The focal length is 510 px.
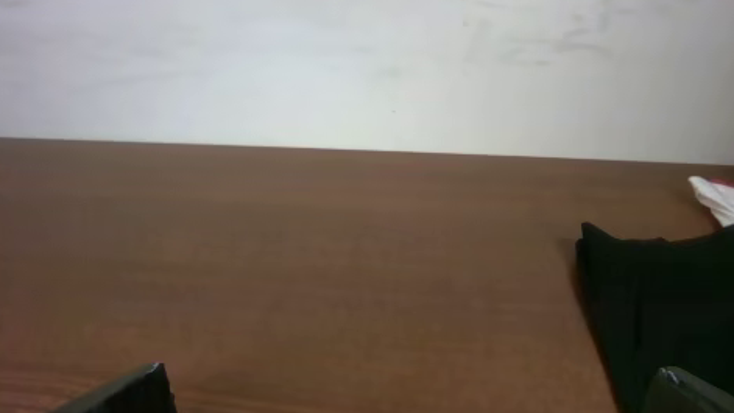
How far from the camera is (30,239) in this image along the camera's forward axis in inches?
19.41

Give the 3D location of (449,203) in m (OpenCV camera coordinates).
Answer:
(0.086, -0.003, 0.518)

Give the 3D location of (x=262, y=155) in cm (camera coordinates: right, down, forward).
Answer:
(-12.8, -6.4, 64.0)

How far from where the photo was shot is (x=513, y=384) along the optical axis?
12.16 inches

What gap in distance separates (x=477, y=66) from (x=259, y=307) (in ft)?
1.192

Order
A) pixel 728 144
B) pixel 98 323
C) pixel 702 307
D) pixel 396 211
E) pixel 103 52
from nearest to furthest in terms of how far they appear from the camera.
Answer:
pixel 702 307 → pixel 98 323 → pixel 396 211 → pixel 728 144 → pixel 103 52

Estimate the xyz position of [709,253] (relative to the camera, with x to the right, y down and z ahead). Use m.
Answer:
(0.286, 0.039, 0.396)

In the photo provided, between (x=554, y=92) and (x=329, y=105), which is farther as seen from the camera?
(x=329, y=105)

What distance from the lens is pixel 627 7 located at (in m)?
0.512

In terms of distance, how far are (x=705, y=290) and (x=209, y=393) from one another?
1.171 ft

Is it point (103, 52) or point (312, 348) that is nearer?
point (312, 348)

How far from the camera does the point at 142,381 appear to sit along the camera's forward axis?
0.289 feet

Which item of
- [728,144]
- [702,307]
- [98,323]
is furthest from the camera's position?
[728,144]

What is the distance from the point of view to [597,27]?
527 millimetres

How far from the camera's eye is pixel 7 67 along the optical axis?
26.50 inches

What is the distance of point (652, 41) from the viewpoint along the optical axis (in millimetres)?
523

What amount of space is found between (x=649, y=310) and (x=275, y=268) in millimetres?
292

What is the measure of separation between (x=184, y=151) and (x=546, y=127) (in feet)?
1.476

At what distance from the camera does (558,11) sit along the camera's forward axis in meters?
0.527

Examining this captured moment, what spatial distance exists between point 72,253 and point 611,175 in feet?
1.809

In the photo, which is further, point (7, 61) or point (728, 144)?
point (7, 61)

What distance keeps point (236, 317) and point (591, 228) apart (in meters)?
0.301

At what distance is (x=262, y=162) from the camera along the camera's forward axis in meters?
0.621
